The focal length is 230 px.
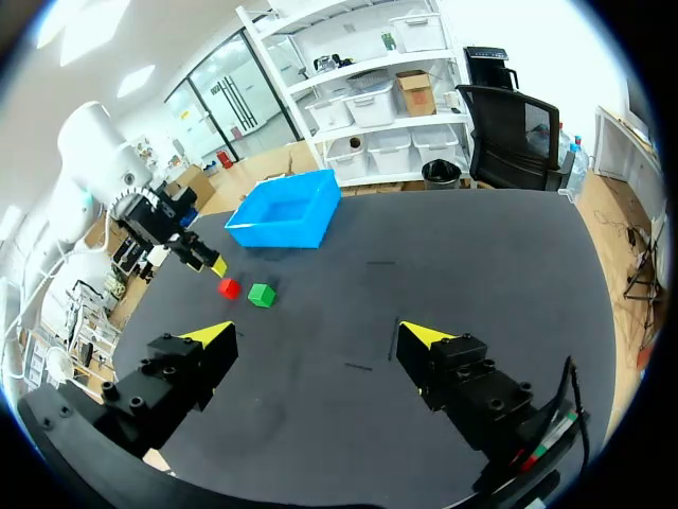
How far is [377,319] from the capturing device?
280 millimetres

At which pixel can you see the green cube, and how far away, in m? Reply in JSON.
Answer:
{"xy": [261, 295], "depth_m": 0.349}

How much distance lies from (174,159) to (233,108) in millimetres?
1771

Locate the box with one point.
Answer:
(284,217)

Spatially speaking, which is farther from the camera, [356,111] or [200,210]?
[200,210]

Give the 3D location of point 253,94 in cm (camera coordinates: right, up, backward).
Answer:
(-118.4, 249.8, -290.9)

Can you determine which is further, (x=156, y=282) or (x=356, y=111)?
(x=356, y=111)

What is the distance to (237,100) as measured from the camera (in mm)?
3007

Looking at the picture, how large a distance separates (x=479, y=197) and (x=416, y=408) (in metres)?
0.36

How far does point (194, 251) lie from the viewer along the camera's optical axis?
1.041 feet

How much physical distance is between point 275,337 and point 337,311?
10.4 centimetres

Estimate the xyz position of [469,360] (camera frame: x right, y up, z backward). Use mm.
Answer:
(54, -43, -64)

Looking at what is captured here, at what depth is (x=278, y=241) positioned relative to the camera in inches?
17.40

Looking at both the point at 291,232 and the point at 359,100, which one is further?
the point at 359,100

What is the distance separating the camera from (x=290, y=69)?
2.35 m

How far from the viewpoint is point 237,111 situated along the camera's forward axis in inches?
125.29

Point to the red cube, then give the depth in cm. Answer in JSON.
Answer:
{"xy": [229, 288], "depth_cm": 40.1}

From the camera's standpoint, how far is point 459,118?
3.212 ft

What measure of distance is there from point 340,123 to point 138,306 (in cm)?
150.6

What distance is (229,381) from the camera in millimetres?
287
